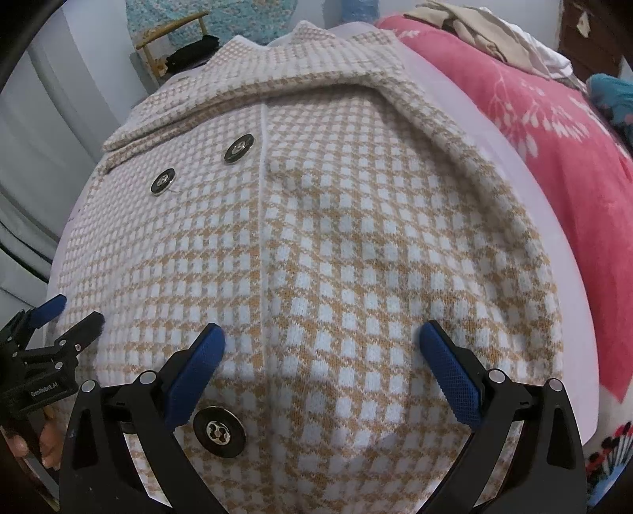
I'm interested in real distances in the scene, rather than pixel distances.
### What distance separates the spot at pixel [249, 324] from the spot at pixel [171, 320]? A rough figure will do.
Around 0.05 meters, point to point.

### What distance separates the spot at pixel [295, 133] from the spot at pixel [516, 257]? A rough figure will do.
Around 0.17 meters, point to point.

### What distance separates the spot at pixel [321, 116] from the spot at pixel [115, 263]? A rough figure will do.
Around 0.20 meters, point to point.

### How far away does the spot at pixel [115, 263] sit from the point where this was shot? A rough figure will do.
That's 0.14 meters.

